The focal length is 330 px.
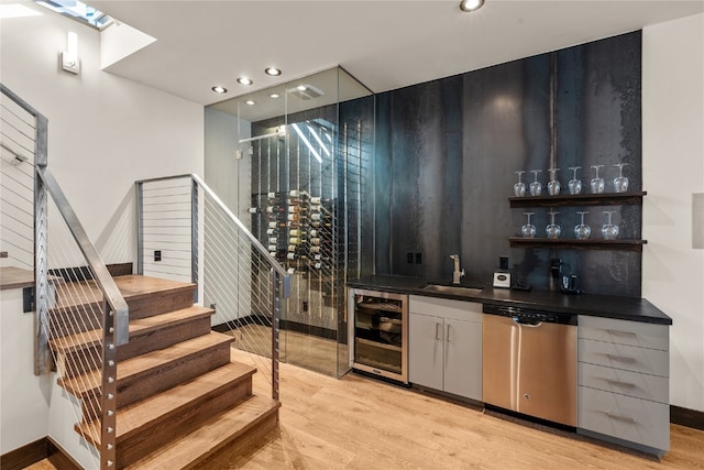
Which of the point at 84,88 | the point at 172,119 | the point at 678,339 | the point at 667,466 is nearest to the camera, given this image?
the point at 667,466

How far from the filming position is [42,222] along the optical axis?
2049 mm

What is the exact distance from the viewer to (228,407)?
233 centimetres

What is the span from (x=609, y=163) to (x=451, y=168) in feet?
4.16

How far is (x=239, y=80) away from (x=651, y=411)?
170 inches

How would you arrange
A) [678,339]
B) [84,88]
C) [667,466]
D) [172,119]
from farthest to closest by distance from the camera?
[172,119] → [84,88] → [678,339] → [667,466]

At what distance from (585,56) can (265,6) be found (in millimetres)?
2538

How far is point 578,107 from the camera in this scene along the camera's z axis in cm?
274

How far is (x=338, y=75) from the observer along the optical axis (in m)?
3.16

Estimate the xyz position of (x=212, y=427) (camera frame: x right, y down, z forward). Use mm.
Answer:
(-882, 1220, 2100)

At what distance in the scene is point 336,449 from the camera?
2.17m

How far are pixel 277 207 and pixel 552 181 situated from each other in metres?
2.72

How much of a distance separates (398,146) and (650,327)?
2608mm

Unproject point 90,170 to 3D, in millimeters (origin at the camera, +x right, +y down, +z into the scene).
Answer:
(-2494, -620, 3162)

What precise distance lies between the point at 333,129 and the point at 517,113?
1716 millimetres

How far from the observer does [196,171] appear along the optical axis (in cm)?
414

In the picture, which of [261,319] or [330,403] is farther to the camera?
[261,319]

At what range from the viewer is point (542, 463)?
2039 mm

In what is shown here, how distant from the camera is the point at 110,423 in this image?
4.91 feet

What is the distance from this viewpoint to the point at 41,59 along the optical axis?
2801 millimetres

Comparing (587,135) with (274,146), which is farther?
(274,146)

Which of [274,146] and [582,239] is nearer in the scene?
[582,239]

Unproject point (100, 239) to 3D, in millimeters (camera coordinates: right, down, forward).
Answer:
(-2469, 43, 3254)
